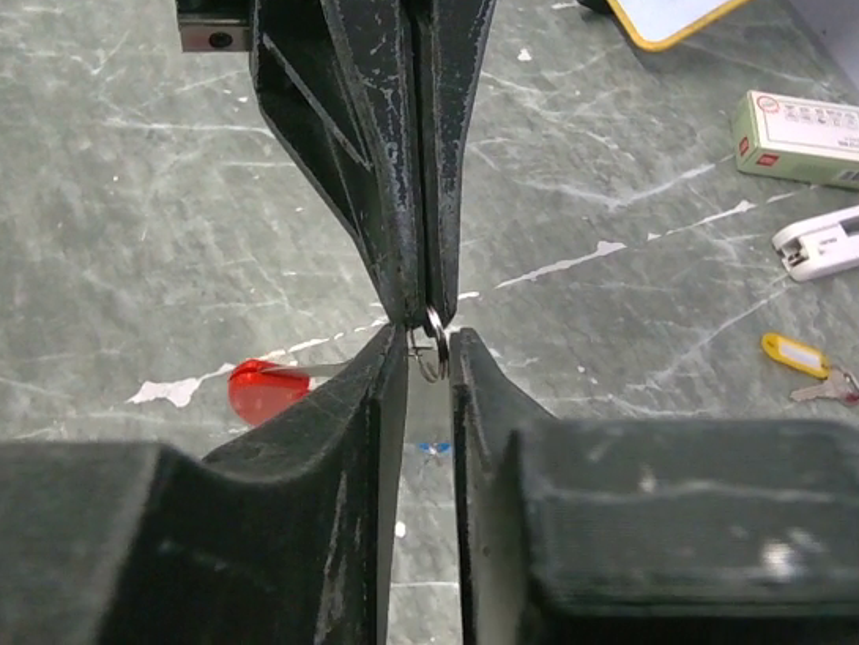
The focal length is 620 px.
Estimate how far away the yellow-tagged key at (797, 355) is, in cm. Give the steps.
True span ≈ 4.9 cm
Edge pixels: (761, 340), (830, 369)
Span in pixels = √((830 - 761)² + (369 - 340)²) = 75 px
Depth = focal length × true span / span in pixels = 620 × 4.9 / 75 = 40.5 cm
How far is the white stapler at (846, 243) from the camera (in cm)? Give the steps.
True span ≈ 4.0 cm
Edge pixels: (838, 212), (853, 265)
Span in pixels = √((853 - 838)² + (265 - 212)²) = 55 px
Depth = focal length × true span / span in pixels = 620 × 4.0 / 55 = 45.1 cm
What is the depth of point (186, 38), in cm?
16.2
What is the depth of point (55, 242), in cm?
37.9
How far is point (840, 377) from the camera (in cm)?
41.1
